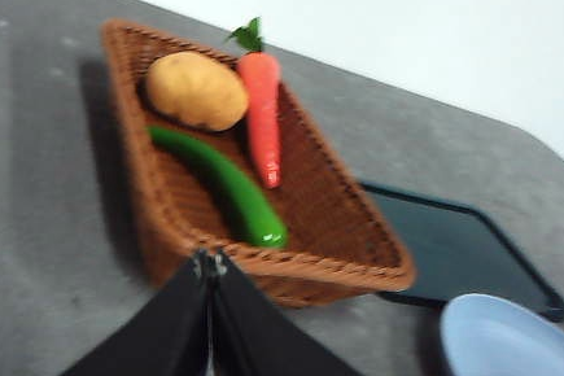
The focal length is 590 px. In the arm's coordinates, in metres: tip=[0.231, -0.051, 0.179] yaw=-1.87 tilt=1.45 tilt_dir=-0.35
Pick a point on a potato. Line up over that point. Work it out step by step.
Potato: pixel (192, 88)
Where the gripper would land: below the image
Error right in the image: about 0.026 m
Error up in the image: about 0.360 m
Image right, in the arm's axes = (cos(yaw), sin(yaw)) = (cos(-1.87), sin(-1.87)) = (-0.295, -0.956)
Image up, in the arm's axes = (-sin(yaw), cos(yaw)) = (0.956, -0.295)
Move = error right * image right + error up * image up = 0.026 * (-0.295, -0.956) + 0.360 * (0.956, -0.295) = (0.336, -0.131) m
Goal = tip + move = (0.231, -0.051) + (0.336, -0.131) = (0.567, -0.182) m
Distance to move = sqrt(0.336^2 + (-0.131)^2) = 0.361 m
Lined up before moving (within 0.02 m)? 0.361 >= 0.02, so no
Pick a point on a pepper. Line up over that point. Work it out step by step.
Pepper: pixel (256, 224)
Where the gripper would land: below the image
Error right in the image: about 0.086 m
Error up in the image: about 0.230 m
Image right, in the arm's axes = (cos(yaw), sin(yaw)) = (cos(-1.87), sin(-1.87)) = (-0.295, -0.956)
Image up, in the arm's axes = (-sin(yaw), cos(yaw)) = (0.956, -0.295)
Move = error right * image right + error up * image up = 0.086 * (-0.295, -0.956) + 0.230 * (0.956, -0.295) = (0.195, -0.150) m
Goal = tip + move = (0.231, -0.051) + (0.195, -0.150) = (0.426, -0.201) m
Distance to move = sqrt(0.195^2 + (-0.150)^2) = 0.246 m
Lined up before moving (within 0.02 m)? 0.246 >= 0.02, so no
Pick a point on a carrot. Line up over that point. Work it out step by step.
Carrot: pixel (258, 69)
Where the gripper would land: below the image
Error right in the image: about 0.082 m
Error up in the image: about 0.419 m
Image right, in the arm's axes = (cos(yaw), sin(yaw)) = (cos(-1.87), sin(-1.87)) = (-0.295, -0.956)
Image up, in the arm's axes = (-sin(yaw), cos(yaw)) = (0.956, -0.295)
Move = error right * image right + error up * image up = 0.082 * (-0.295, -0.956) + 0.419 * (0.956, -0.295) = (0.376, -0.202) m
Goal = tip + move = (0.231, -0.051) + (0.376, -0.202) = (0.607, -0.253) m
Distance to move = sqrt(0.376^2 + (-0.202)^2) = 0.427 m
Lined up before moving (within 0.02 m)? 0.427 >= 0.02, so no
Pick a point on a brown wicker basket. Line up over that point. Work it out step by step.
Brown wicker basket: pixel (342, 266)
Where the gripper would land: below the image
Error right in the image: about 0.130 m
Error up in the image: about 0.185 m
Image right, in the arm's axes = (cos(yaw), sin(yaw)) = (cos(-1.87), sin(-1.87)) = (-0.295, -0.956)
Image up, in the arm's axes = (-sin(yaw), cos(yaw)) = (0.956, -0.295)
Move = error right * image right + error up * image up = 0.130 * (-0.295, -0.956) + 0.185 * (0.956, -0.295) = (0.139, -0.179) m
Goal = tip + move = (0.231, -0.051) + (0.139, -0.179) = (0.370, -0.230) m
Distance to move = sqrt(0.139^2 + (-0.179)^2) = 0.227 m
Lined up before moving (within 0.02 m)? 0.227 >= 0.02, so no
